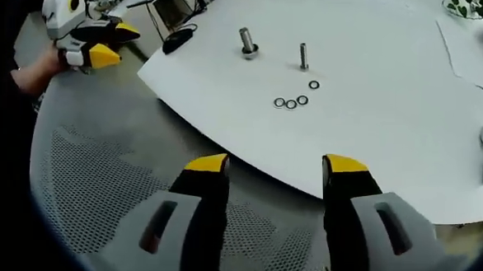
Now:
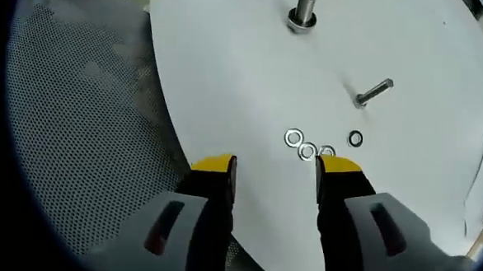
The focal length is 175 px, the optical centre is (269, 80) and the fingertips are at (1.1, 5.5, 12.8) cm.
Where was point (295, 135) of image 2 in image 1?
[279, 101]
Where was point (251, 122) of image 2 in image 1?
[253, 109]
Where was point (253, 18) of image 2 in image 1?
[225, 65]
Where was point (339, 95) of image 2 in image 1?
[290, 71]
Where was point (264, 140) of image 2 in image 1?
[264, 113]
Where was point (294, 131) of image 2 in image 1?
[278, 100]
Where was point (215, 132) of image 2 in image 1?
[237, 126]
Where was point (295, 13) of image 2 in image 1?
[245, 49]
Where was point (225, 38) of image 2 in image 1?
[216, 83]
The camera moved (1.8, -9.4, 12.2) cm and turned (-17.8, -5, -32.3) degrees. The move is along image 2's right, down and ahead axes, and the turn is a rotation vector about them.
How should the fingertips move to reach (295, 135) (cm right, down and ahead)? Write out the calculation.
In image 1: (279, 101)
Lens distortion: small
Without the rotation = (279, 101) rotated by (17.8, 5, 32.3) degrees = (296, 55)
Parallax in y = 55 − 135 = -80 px
Pixels from centre = 55 − 80 = -25 px
Depth = (focal length × move down − pixels from centre × move ahead) ÷ parallax = (175 × (-9.4) − (-25) × 12.2) ÷ (-80) = (-1645 − (-305)) ÷ (-80) = -1340 ÷ (-80) = 16.8 cm
Right of the camera ≈ 2.6 cm
Down from the camera ≈ 5.6 cm
Offset = (right, down, depth) − fingertips = (2.6, 5.6, 16.8) − (1.1, 5.5, 12.8) = (1.5, 0.1, 4.0) cm
Between the fingers? no
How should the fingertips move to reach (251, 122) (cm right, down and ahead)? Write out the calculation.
In image 1: (253, 109)
Lens distortion: small
Without the rotation = (253, 109) rotated by (17.8, 5, 32.3) degrees = (270, 48)
Parallax in y = 48 − 122 = -74 px
Pixels from centre = 48 − 80 = -32 px
Depth = (focal length × move down − pixels from centre × move ahead) ÷ parallax = (175 × (-9.4) − (-32) × 12.2) ÷ (-74) = (-1645 − (-390.4)) ÷ (-74) = -1254.6 ÷ (-74) = 17.0 cm
Right of the camera = (x − centre x) × depth ÷ focal length = (251 − 269) × 17.0 ÷ 175 = -1.7 cm
Down from the camera = (y − centre y) × depth ÷ focal length = (122 − 80) × 17.0 ÷ 175 = 4.1 cm
Offset = (right, down, depth) − fingertips = (-1.7, 4.1, 17.0) − (1.1, 5.5, 12.8) = (-2.8, -1.4, 4.2) cm
Between the fingers? no
